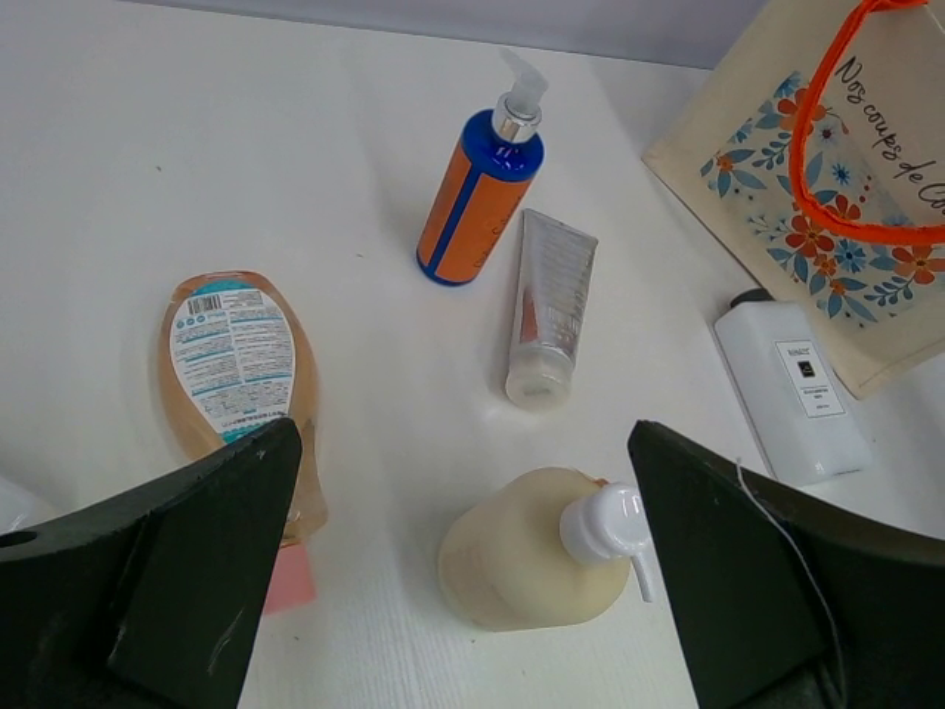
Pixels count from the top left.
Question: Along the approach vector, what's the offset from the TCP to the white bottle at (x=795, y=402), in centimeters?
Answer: about 20.3 cm

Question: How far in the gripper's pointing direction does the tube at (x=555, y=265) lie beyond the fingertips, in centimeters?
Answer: about 29.7 cm

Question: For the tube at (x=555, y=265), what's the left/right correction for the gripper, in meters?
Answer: 0.069 m right

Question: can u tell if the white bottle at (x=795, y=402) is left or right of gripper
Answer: right

